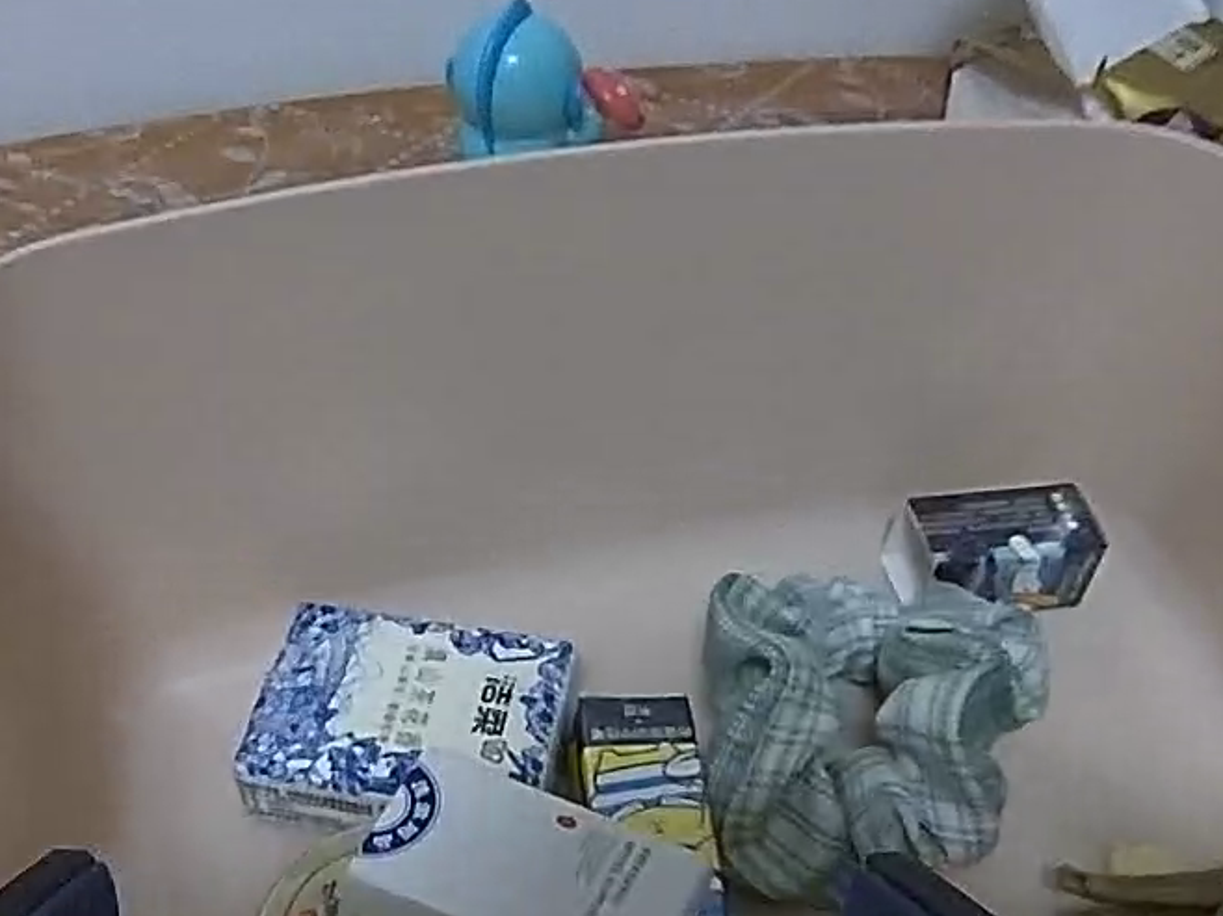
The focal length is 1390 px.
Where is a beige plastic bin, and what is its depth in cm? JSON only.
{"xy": [543, 394], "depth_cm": 29.3}
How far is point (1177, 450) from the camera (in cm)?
31.2
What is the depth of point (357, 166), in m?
0.486
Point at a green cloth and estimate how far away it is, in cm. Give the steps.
Location: (802, 654)
Edge pixels: (712, 737), (997, 737)
Span in the image = 997 - 712 = 285 px
Actual span ≈ 5.8 cm
Depth = focal length × actual span / span in the image = 1390 × 5.8 / 285 = 28.3 cm
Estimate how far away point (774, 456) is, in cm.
31.9
